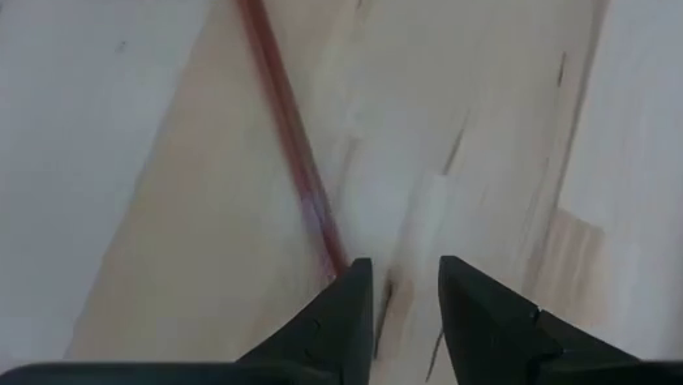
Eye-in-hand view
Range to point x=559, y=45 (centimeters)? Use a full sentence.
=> Point x=559, y=45 sits 17 cm from the camera.
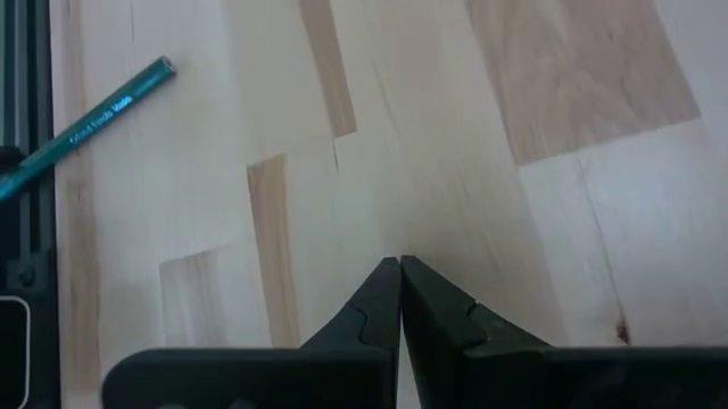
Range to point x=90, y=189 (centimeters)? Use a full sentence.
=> Point x=90, y=189 sits 16 cm from the camera.
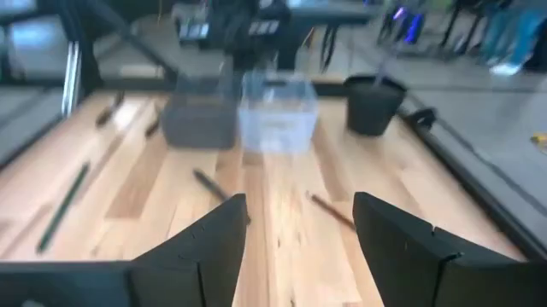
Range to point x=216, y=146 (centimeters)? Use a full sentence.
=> Point x=216, y=146 sits 48 cm from the camera.
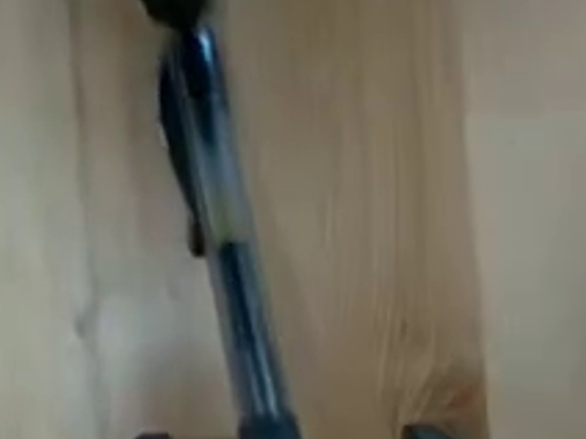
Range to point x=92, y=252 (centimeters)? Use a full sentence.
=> Point x=92, y=252 sits 18 cm from the camera.
